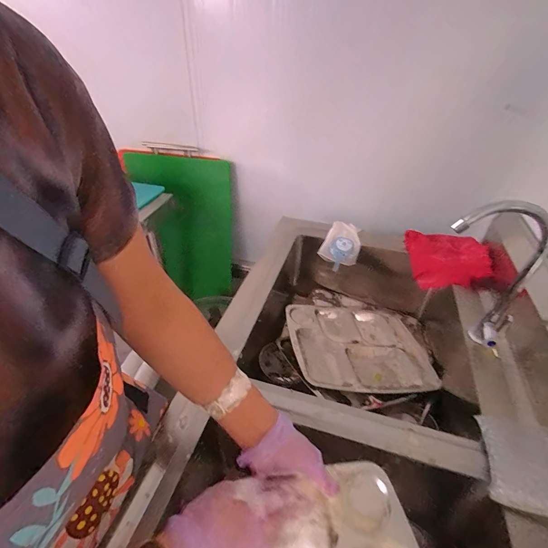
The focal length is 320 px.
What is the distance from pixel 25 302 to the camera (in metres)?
0.175

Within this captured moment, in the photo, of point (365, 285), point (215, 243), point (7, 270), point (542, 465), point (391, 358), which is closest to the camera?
point (7, 270)

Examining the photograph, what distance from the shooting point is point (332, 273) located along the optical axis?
107.0 centimetres

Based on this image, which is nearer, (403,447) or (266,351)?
(403,447)

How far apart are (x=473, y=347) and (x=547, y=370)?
0.112 meters

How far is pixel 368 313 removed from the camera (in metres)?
0.867

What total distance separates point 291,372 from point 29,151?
686mm

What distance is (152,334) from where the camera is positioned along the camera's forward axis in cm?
34.0

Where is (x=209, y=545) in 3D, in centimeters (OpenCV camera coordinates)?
(-6.2, 25.9, 30.4)

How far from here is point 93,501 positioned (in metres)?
0.303

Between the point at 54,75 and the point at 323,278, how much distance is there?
36.51 inches

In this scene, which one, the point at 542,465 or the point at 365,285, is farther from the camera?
the point at 365,285

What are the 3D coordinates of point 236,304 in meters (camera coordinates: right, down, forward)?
(-0.077, 0.062, 0.649)

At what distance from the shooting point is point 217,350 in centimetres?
36.9

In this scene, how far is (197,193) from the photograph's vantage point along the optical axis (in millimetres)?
1202

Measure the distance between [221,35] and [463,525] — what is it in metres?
1.279

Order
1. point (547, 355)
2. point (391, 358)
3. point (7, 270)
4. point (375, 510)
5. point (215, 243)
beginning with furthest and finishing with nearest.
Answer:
point (215, 243), point (391, 358), point (547, 355), point (375, 510), point (7, 270)

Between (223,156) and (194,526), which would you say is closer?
(194,526)

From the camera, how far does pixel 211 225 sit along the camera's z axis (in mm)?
1255

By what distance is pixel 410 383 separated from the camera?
2.302 ft

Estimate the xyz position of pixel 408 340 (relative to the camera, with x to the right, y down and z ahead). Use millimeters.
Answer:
(335, 166, 793)

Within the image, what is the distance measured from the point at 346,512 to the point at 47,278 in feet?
1.296

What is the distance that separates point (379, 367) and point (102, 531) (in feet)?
1.919
